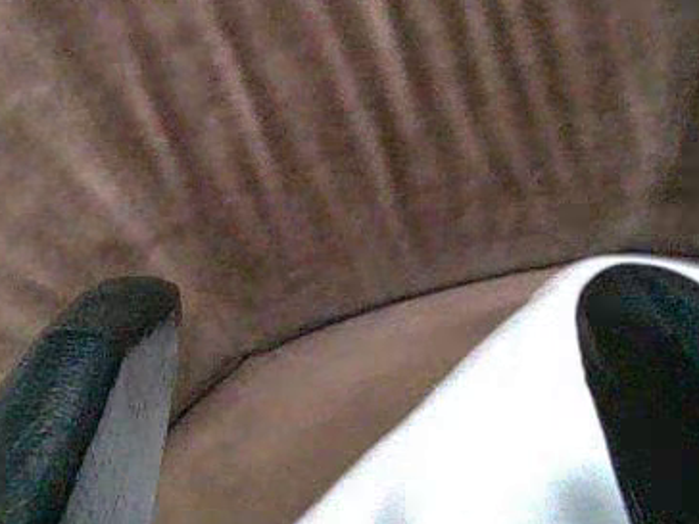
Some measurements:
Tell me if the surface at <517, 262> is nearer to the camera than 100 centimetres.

yep

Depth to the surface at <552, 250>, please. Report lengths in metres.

It's roughly 0.562 metres from the lens.

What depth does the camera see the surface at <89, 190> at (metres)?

0.451 metres.

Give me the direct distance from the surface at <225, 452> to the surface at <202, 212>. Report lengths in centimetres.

~16.2 centimetres

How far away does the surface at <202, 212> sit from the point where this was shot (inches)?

It's about 19.2 inches away.

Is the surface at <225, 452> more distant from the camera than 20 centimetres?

yep

